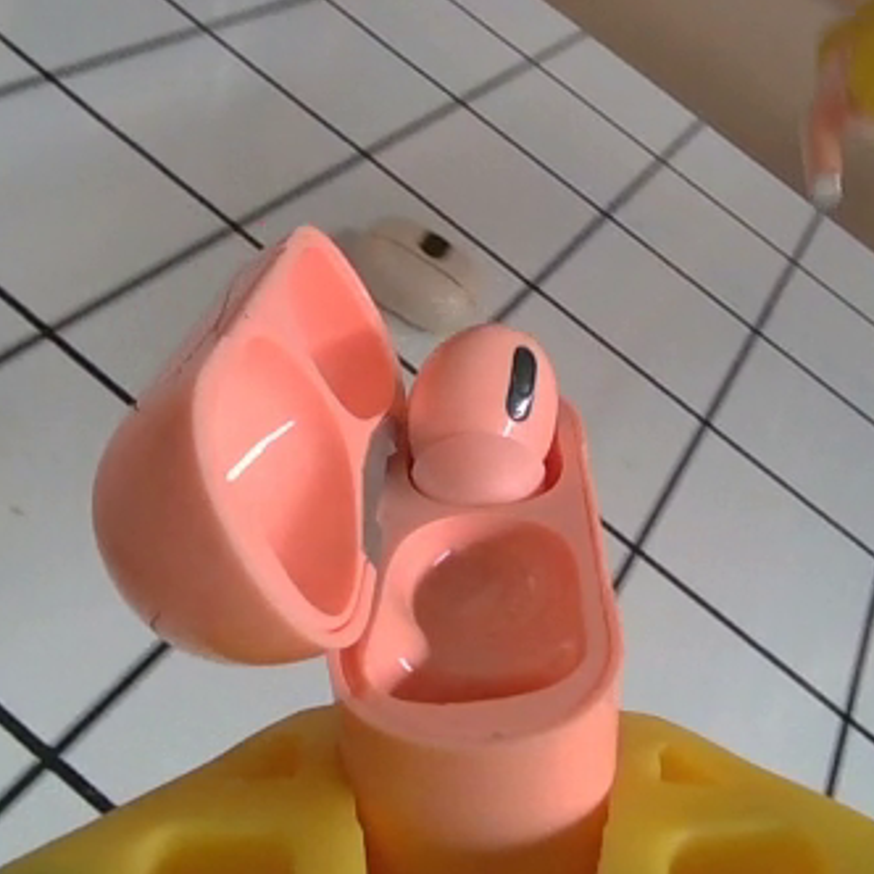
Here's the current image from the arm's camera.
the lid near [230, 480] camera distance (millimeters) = 67
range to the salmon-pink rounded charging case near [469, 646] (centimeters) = 8
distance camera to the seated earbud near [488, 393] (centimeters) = 10
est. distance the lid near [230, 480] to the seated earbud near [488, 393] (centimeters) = 4
